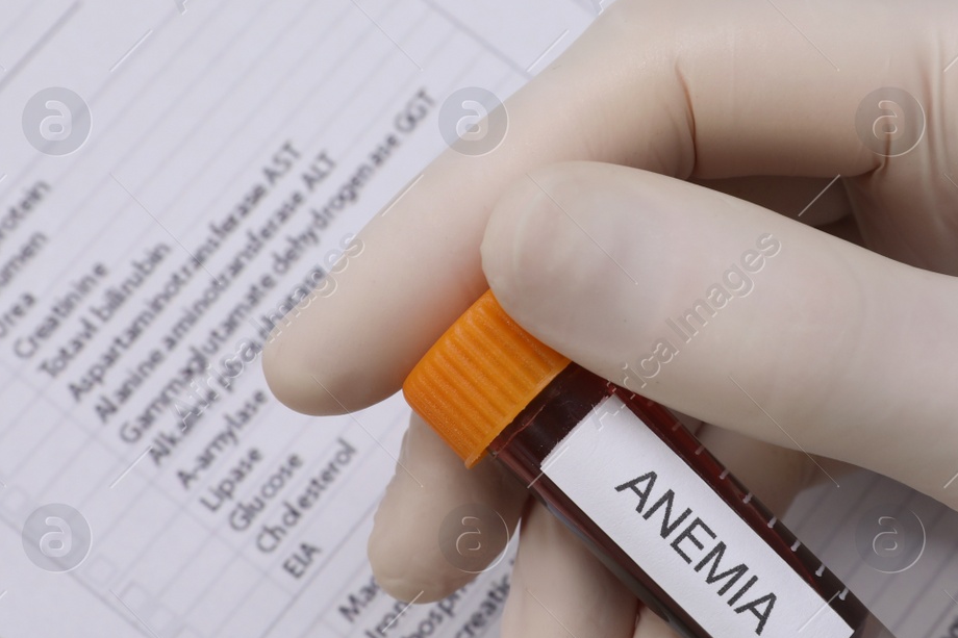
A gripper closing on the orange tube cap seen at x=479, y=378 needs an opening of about 15 mm.
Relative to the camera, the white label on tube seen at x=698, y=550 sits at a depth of 153 mm.
